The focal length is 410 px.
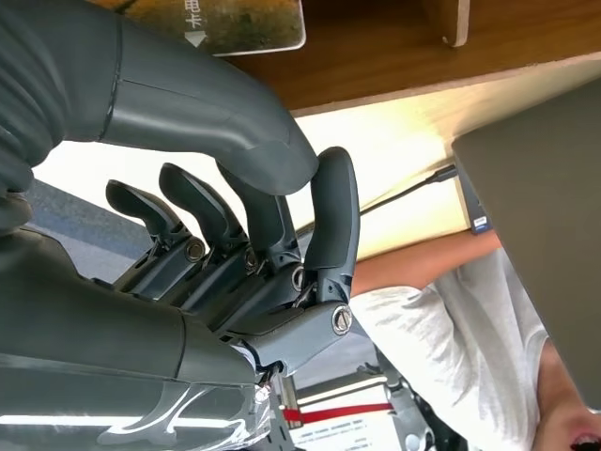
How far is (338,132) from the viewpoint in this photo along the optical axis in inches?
13.49

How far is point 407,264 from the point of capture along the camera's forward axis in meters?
0.581

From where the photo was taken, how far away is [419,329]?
1.822 ft

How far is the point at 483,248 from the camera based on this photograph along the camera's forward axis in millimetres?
577

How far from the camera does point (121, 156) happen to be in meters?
0.303

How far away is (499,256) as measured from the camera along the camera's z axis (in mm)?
593

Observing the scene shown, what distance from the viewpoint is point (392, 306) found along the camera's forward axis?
0.566 meters

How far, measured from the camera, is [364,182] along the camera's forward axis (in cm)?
41.7

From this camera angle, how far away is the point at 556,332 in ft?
0.831
